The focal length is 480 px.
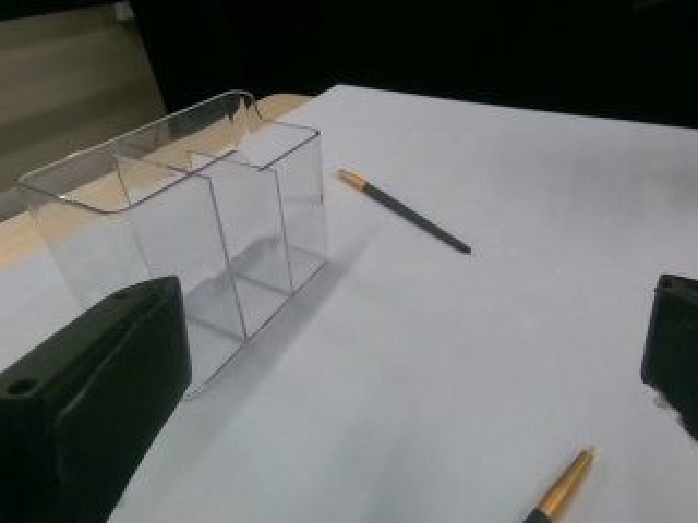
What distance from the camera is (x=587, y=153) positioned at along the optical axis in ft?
1.362

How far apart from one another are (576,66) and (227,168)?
779mm

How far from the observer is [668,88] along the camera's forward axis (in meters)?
0.712

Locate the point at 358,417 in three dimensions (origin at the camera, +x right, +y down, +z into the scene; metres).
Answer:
(0.004, 0.069, 0.210)

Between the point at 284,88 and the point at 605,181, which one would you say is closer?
the point at 605,181

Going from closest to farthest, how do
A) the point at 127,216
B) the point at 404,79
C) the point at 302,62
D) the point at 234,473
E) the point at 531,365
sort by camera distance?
the point at 127,216 → the point at 234,473 → the point at 531,365 → the point at 404,79 → the point at 302,62

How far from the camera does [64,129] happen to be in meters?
1.409

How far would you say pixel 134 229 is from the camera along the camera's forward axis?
170 millimetres

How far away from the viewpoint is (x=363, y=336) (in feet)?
0.821

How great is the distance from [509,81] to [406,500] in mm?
850

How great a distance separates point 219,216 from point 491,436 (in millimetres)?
147

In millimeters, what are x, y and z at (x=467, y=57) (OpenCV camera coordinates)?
(227, -389, 892)

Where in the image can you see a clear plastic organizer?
(177, 219)

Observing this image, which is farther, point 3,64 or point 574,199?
point 3,64

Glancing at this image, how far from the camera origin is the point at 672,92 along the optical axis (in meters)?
0.710

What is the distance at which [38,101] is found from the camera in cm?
133.1

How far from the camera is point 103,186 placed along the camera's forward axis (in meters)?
0.213

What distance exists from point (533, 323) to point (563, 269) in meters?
0.057
